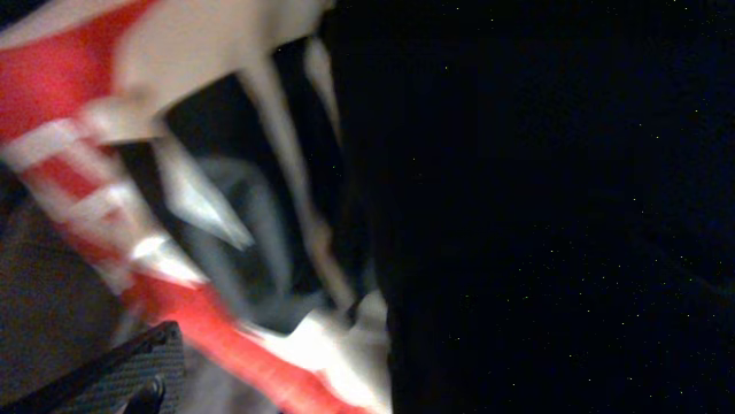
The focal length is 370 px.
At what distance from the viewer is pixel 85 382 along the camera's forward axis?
64 millimetres

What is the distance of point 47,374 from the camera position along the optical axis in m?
0.145

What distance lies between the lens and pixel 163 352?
3.39 inches

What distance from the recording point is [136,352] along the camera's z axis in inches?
3.01

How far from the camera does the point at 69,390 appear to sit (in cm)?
6.2

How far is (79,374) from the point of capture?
6.7cm
